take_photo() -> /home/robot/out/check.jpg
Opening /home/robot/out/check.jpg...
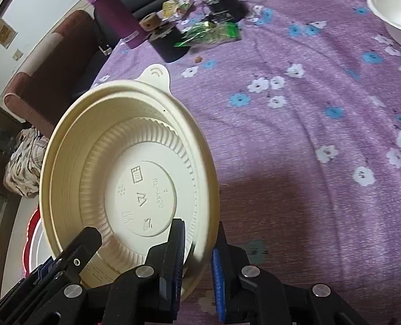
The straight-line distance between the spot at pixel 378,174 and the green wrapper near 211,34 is 0.323 m.
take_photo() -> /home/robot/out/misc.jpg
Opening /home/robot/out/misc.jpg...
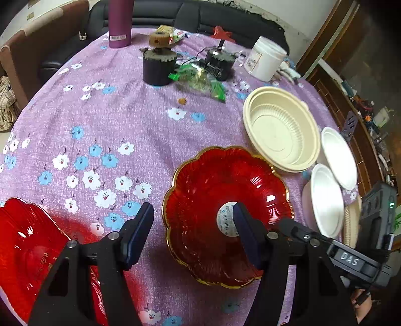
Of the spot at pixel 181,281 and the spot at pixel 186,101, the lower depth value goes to the spot at pixel 181,281.
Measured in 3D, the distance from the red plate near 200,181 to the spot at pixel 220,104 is 0.145 m.
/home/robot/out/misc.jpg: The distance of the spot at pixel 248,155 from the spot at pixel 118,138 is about 0.166 m.
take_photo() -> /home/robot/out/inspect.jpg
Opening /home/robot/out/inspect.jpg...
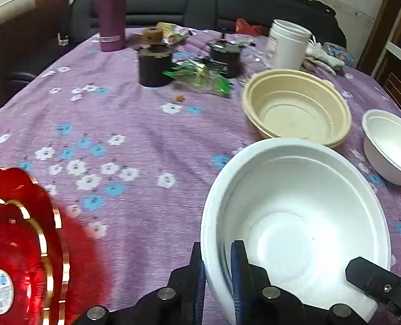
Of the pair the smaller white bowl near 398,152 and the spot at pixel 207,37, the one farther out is the spot at pixel 207,37.
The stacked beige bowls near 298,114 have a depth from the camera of 0.317 m.
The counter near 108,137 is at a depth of 0.269 m.
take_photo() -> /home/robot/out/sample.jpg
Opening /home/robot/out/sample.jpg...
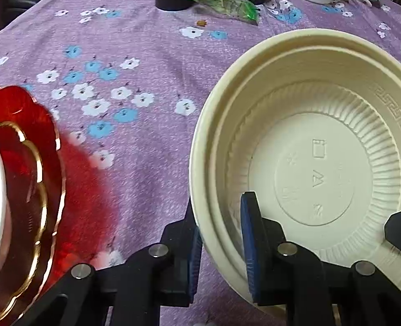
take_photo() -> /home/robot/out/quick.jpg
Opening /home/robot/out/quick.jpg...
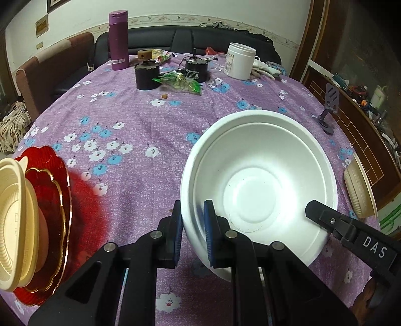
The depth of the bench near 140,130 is 0.227 m.
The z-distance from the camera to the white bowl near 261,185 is 0.158 m.
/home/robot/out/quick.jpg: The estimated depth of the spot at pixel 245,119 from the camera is 0.134 m.
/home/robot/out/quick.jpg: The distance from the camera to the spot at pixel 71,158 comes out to 0.183 m.
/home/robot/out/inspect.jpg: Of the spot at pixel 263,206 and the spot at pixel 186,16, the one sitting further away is the spot at pixel 186,16.
